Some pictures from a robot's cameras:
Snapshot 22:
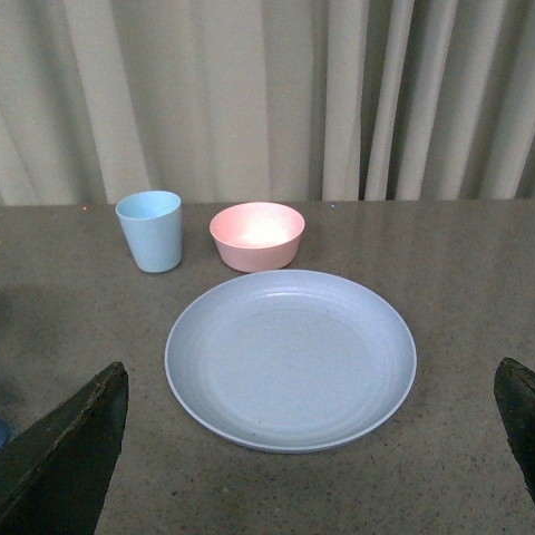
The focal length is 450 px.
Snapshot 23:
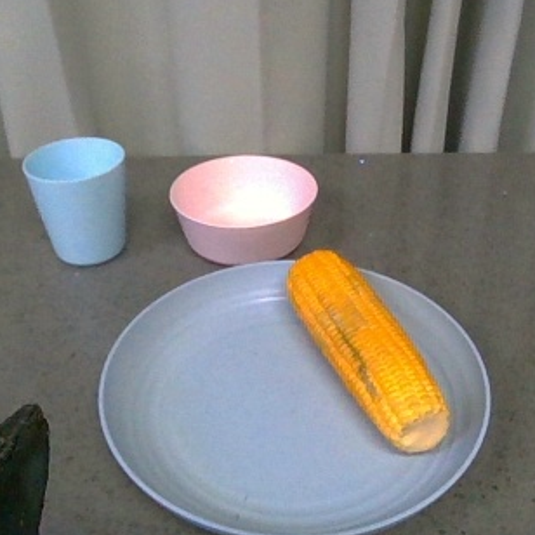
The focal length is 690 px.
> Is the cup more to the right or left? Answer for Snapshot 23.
left
